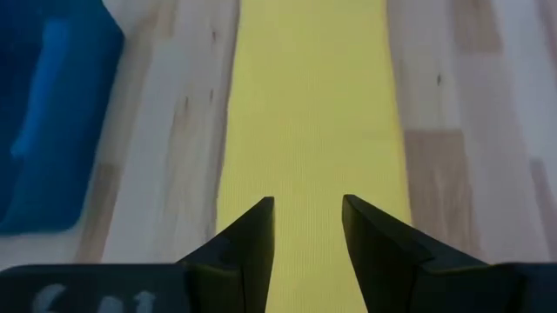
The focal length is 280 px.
In this image, the depth of the spot at pixel (512, 207) is roughly 209 millimeters.
In this image, the depth of the spot at pixel (481, 30) is roughly 259 millimeters.
In this image, the depth of the spot at pixel (75, 130) is roughly 261 millimeters.
In this image, the depth of the spot at pixel (58, 52) is roughly 279 millimeters.
